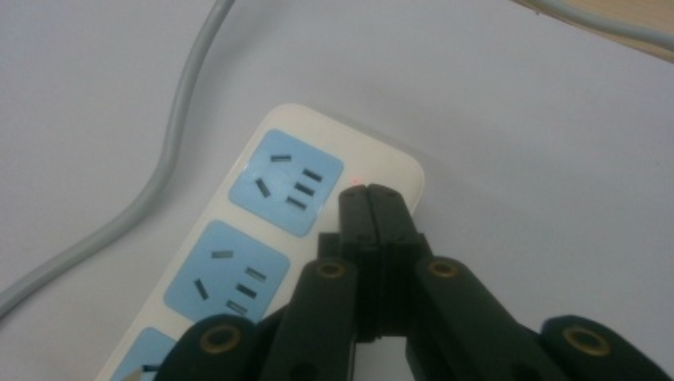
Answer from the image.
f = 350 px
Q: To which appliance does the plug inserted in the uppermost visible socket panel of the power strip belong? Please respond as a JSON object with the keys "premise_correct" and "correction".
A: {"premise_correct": false, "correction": "No plug is inserted in the uppermost visible socket panel; its slots are empty."}
Q: the depth at the power strip seen at <263, 238>? [cm] Return JSON.
A: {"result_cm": 12.8}
Q: how much behind the surface at <366, 326> is the surface at <137, 240>
[cm] Return JSON.
A: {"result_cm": 7.6}
Q: Determine whether the small red light seen at <358, 181> is positioned at a distance of less than 8 centimetres from the camera. Return JSON.
A: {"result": false}
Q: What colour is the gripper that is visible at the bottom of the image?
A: The gripper is black.
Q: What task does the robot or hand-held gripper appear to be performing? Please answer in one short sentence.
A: The gripper appears to be reaching towards the end of a power strip, possibly to press or touch something there.
